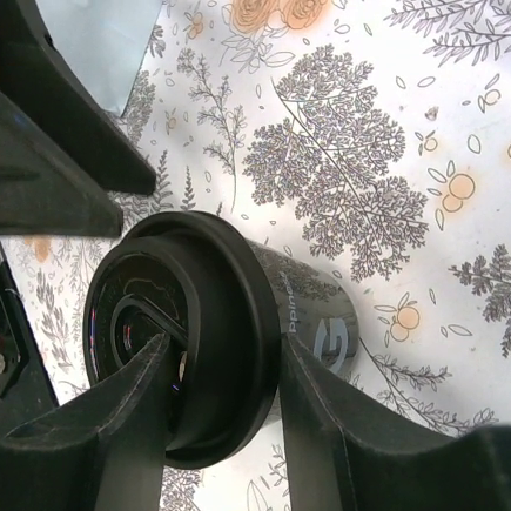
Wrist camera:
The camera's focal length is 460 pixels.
Question: distance left right from fingers to the cup @ x=320, y=311? Roughly is fine.
Answer: right: 35 mm

Question: how much further does the gripper need to advance to be level with the cup @ x=320, y=311
Roughly is fine.
Answer: 27 mm

